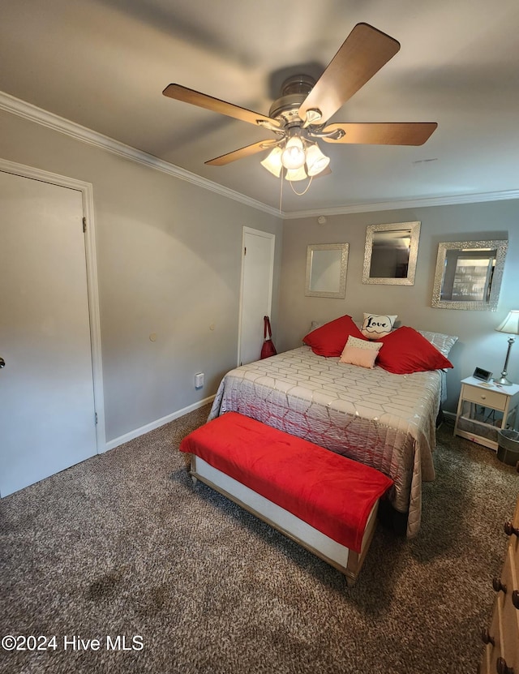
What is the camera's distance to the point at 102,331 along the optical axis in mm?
2279

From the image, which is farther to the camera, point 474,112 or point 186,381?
point 186,381

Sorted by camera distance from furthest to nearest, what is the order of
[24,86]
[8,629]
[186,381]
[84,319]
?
[186,381], [84,319], [24,86], [8,629]

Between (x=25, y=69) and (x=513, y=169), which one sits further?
(x=513, y=169)

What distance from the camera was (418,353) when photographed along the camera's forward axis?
9.03ft

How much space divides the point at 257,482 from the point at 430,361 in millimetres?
2091

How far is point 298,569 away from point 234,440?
0.77m

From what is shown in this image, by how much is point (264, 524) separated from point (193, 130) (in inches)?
104

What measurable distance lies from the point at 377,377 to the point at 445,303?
1422 millimetres

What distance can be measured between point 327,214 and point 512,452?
325 centimetres

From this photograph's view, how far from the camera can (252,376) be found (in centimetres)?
236

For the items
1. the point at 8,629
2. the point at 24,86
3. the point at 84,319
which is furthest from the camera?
the point at 84,319

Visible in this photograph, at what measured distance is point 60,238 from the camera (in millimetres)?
1959

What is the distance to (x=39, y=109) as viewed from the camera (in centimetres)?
173

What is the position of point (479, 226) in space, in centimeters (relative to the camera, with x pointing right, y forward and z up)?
(231, 295, 116)

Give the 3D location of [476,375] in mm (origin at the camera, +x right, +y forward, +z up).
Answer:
(2235, 2896, -401)

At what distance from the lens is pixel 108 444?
244cm

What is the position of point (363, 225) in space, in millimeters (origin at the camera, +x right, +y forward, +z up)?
(1330, 3588, 1418)

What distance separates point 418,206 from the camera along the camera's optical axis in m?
3.21

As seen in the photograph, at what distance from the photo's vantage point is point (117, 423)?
2.50m

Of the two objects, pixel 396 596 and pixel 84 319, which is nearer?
pixel 396 596

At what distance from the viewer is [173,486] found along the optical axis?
2072 mm

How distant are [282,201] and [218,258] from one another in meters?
1.16
